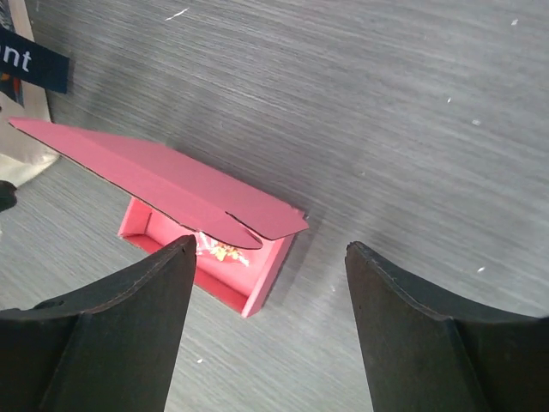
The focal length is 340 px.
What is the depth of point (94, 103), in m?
0.32
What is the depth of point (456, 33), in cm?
21.4
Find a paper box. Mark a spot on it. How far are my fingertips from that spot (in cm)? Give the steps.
Where the fingertips would meet: at (269, 246), depth: about 14.9 cm
Paper box: at (182, 196), depth: about 15.5 cm
Ahead = object depth - fingertip depth = 15.5 - 14.9 = 0.6 cm
Right of the fingertips: about -4.0 cm
Down from the fingertips: about -2.2 cm
Total distance = sqrt(ahead^2 + right^2 + down^2) = sqrt(0.6^2 + (-4.0)^2 + (-2.2)^2) = 4.6 cm
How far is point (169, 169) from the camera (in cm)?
19.3
